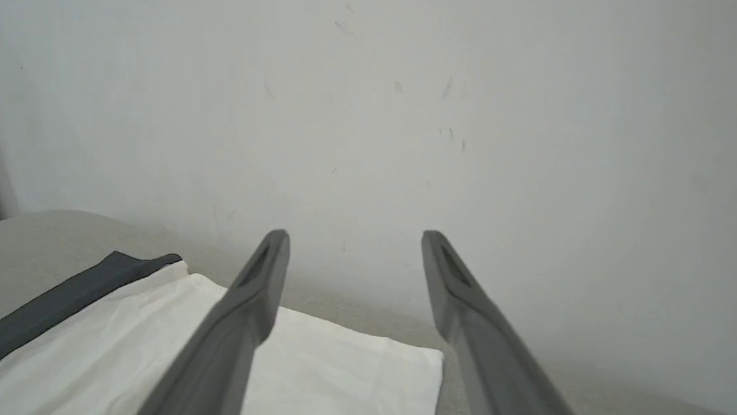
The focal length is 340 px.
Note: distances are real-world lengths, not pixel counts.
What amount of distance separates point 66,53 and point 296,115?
1.737 feet

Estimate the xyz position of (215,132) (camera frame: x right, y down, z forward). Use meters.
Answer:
(-0.261, -0.127, 0.572)

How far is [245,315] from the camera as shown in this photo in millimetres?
76

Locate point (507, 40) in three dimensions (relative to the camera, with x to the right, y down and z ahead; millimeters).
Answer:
(157, -188, 383)

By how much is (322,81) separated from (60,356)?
16.29 inches

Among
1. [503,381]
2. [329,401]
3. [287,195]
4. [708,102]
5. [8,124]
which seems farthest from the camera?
[8,124]

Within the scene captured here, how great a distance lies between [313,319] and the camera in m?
0.376

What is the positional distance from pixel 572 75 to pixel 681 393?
0.453m

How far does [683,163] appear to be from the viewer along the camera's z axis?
370 mm

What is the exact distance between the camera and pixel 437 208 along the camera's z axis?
0.488 m

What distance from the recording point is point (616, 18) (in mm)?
343

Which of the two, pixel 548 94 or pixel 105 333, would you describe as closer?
pixel 105 333

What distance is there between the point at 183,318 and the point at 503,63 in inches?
17.58

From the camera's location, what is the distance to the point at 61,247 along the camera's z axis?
0.453m

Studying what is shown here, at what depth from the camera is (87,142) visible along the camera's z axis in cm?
70.2

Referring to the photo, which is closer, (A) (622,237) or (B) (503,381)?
(B) (503,381)

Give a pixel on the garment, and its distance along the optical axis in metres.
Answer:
(143, 365), 0.286 metres

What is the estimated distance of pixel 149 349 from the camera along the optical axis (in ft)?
0.998
